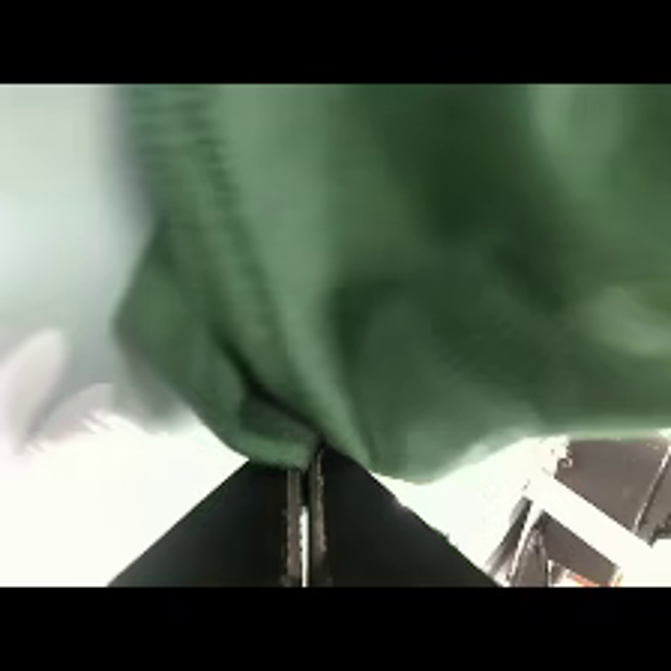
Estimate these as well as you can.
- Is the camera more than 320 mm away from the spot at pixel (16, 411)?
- No.
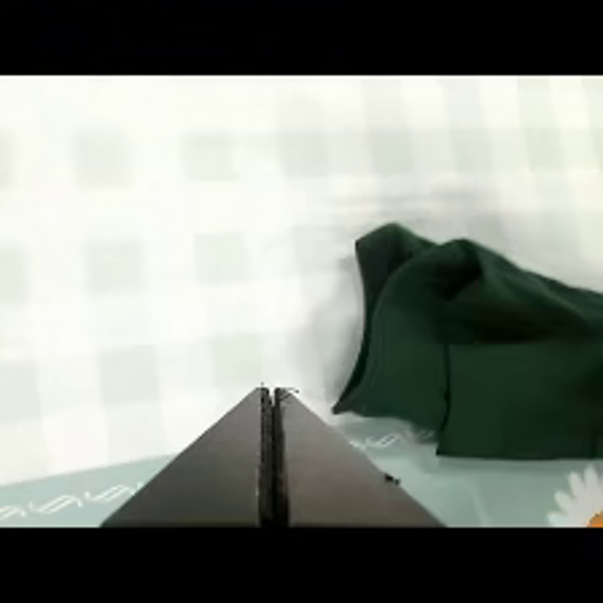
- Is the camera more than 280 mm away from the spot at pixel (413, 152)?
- Yes.
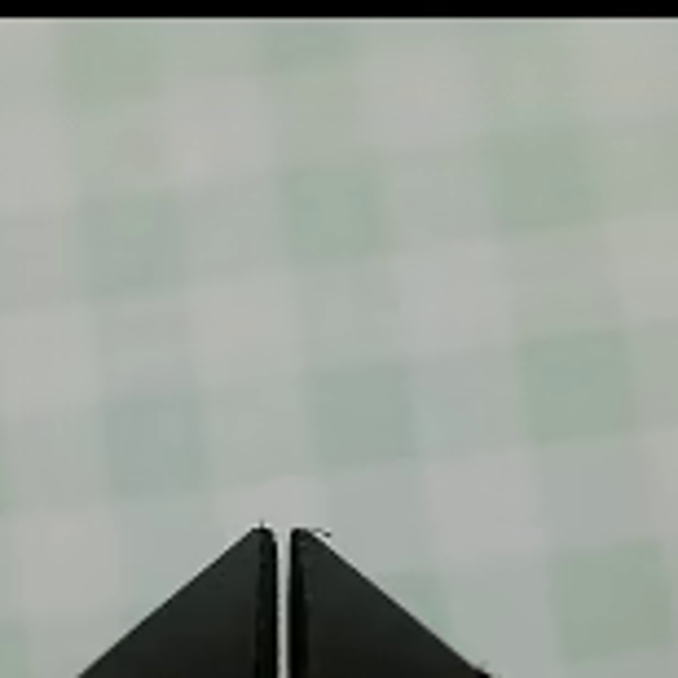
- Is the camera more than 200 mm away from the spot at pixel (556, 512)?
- Yes.
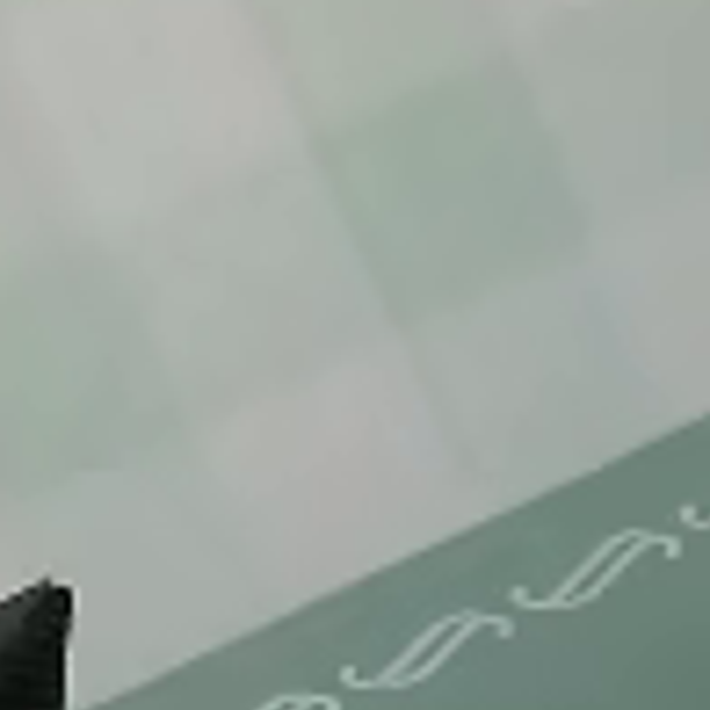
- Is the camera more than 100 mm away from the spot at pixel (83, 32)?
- Yes.
